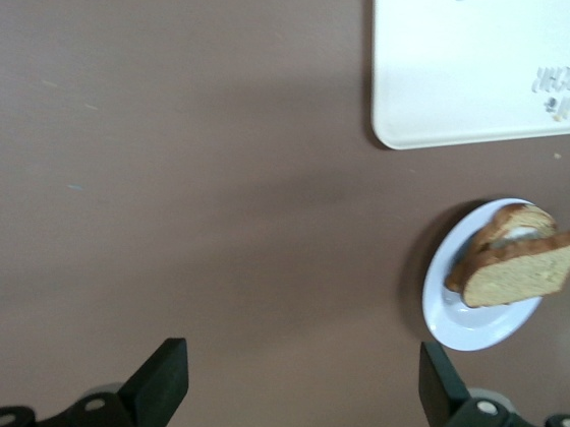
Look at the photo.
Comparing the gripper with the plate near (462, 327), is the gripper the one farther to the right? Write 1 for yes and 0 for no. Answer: 0
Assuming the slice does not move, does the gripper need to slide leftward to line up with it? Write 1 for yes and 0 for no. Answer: 0
